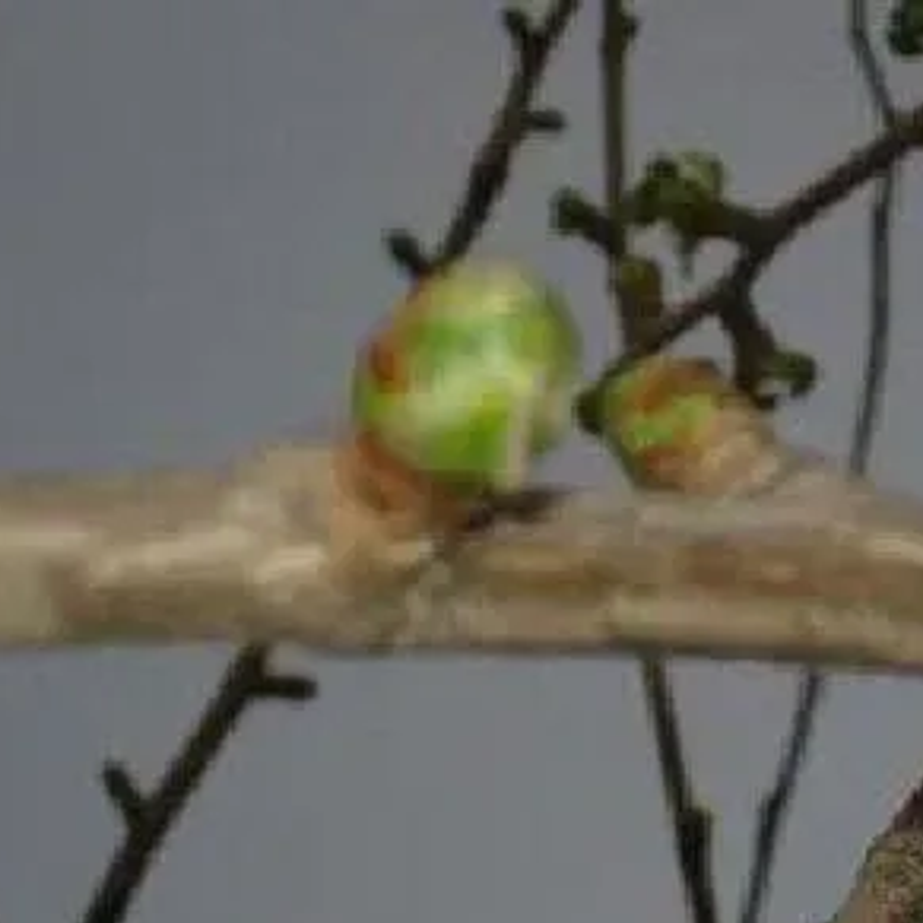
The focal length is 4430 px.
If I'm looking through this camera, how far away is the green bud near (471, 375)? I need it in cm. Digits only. 20.2
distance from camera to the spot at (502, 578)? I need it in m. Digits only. 0.202
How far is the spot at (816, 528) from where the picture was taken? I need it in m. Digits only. 0.203
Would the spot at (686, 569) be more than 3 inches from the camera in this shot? Yes
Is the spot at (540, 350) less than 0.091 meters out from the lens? No
